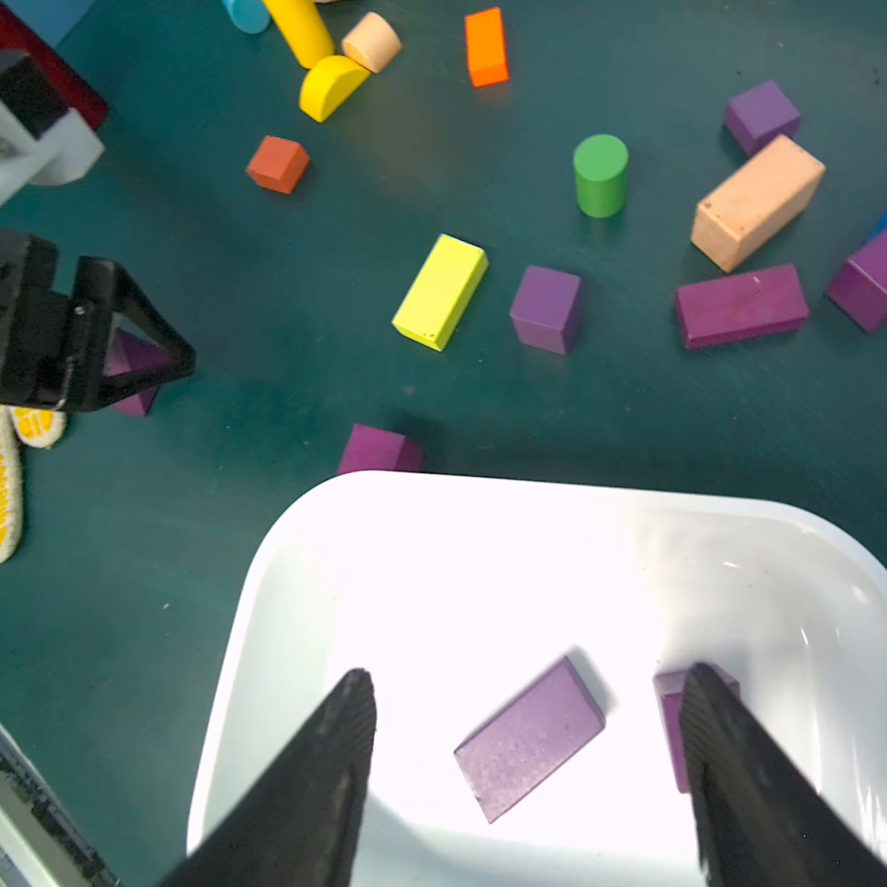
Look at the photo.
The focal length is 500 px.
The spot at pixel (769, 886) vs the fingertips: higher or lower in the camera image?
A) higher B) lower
B) lower
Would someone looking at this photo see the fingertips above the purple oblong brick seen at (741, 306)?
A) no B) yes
A) no
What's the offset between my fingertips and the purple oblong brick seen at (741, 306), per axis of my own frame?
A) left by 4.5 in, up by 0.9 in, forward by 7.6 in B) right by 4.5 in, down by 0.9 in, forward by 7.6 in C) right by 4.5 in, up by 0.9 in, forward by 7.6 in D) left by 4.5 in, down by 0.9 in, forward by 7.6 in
C) right by 4.5 in, up by 0.9 in, forward by 7.6 in
